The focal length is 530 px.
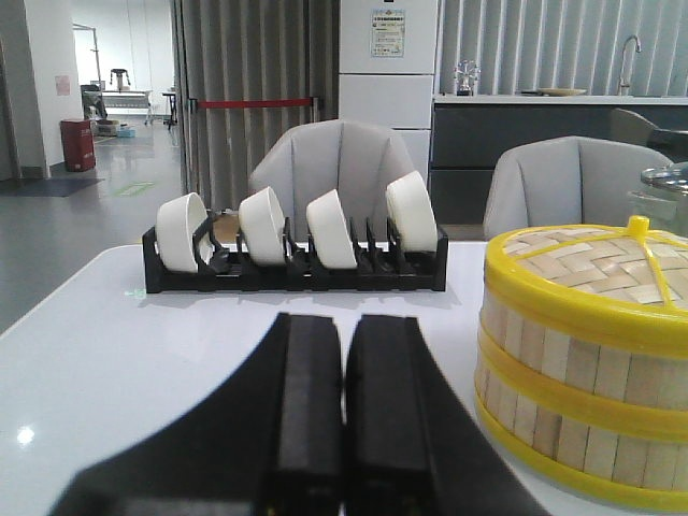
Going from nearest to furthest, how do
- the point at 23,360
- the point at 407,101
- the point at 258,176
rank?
the point at 23,360
the point at 258,176
the point at 407,101

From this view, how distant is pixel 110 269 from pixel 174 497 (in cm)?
79.3

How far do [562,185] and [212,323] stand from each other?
2.573 feet

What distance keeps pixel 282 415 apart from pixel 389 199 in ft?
2.154

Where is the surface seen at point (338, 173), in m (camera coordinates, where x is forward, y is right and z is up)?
(1.514, -0.020, 0.174)

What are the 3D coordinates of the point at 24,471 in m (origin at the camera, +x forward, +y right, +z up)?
(0.384, -0.233, -0.172)

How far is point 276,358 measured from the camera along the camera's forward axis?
0.317 feet

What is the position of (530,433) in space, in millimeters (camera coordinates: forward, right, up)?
(389, 136, -146)

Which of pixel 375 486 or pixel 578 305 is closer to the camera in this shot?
pixel 375 486

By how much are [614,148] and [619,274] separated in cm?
85.3

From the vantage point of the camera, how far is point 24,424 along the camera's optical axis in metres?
0.437

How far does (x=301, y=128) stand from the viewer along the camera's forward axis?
150.9cm

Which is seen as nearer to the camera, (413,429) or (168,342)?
(413,429)

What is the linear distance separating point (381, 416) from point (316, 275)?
2.053ft

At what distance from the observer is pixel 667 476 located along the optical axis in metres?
0.347

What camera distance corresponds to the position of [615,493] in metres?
0.356

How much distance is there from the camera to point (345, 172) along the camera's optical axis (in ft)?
4.924

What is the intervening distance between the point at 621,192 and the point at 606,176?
44mm

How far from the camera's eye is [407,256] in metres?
0.741

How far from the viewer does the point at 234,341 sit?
1.896 ft

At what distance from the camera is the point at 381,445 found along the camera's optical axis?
78 millimetres

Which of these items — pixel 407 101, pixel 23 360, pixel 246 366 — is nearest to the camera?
pixel 246 366

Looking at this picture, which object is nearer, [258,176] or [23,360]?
[23,360]
